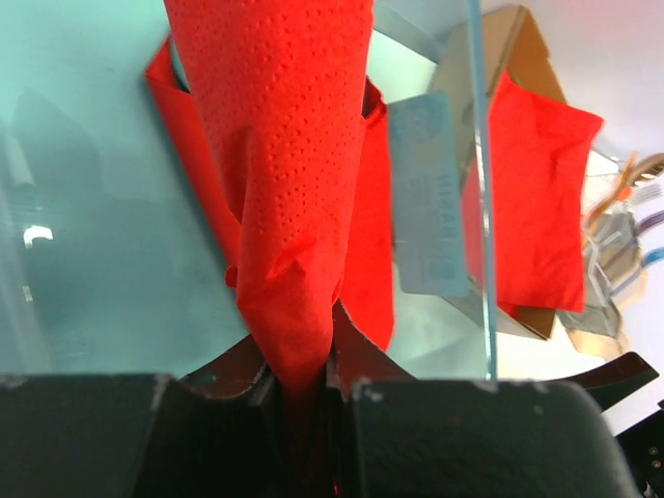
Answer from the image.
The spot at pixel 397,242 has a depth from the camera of 26.1 cm.
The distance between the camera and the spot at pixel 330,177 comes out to 6.9 cm.
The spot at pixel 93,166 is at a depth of 17.7 cm.
